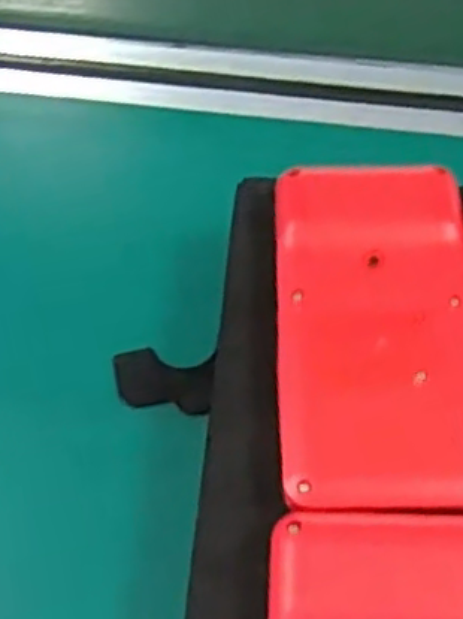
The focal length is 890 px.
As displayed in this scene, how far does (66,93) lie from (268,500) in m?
0.239

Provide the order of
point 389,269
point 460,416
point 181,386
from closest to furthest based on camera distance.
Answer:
point 460,416 < point 389,269 < point 181,386

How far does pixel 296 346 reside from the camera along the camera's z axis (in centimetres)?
27.3

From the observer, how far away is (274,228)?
0.298m

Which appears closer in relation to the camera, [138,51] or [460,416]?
[460,416]

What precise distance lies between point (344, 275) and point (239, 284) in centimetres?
3.8

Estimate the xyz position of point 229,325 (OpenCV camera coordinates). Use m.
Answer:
(-0.001, 0.005, 0.296)

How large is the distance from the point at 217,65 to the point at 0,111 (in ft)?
0.341

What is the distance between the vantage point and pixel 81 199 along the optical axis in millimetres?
400

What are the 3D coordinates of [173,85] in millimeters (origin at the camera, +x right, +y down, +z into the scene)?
(-27, -104, 416)

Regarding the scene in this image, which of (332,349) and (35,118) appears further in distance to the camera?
(35,118)

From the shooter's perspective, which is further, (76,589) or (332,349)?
(76,589)

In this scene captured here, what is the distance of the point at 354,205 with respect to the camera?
294 millimetres

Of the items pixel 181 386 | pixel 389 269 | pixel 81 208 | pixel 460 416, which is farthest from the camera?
pixel 81 208

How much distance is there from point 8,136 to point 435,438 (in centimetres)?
25.7

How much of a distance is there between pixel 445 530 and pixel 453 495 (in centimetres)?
1.2

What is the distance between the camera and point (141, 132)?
40.4 cm

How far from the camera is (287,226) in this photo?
11.55 inches

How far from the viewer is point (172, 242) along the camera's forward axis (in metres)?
0.380

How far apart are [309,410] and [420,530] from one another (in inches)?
1.85

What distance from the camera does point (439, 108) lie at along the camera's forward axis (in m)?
0.399

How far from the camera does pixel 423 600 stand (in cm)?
22.9

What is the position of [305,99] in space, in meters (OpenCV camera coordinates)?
(0.034, -0.096, 0.406)
